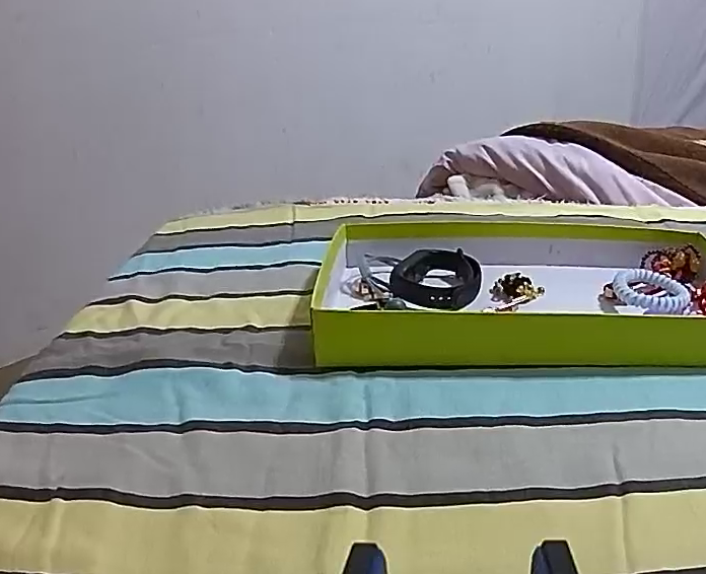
Operator: Can you tell how far the spot at 191,155 is from the camera?
Robot: 1.384 meters.
Operator: Does the striped cloth at 445,443 lie beyond 0.38 meters of the camera? Yes or no?
Robot: No.
Operator: Give me the range from the camera to the spot at 53,351.
Robot: 0.382 meters.
Operator: Distance from camera to the spot at 440,89: does it exceed 0.8 meters? Yes or no?
Robot: Yes.
Operator: closer one? the spot at 196,285 / the spot at 466,178
Robot: The spot at 196,285.
Operator: From the camera's point of view, is the spot at 405,131 more than 3 meters away? Yes or no?
Robot: No.
Operator: Could you check if the spot at 178,164 is closer to the camera than 0.8 meters? Yes or no?
Robot: No.
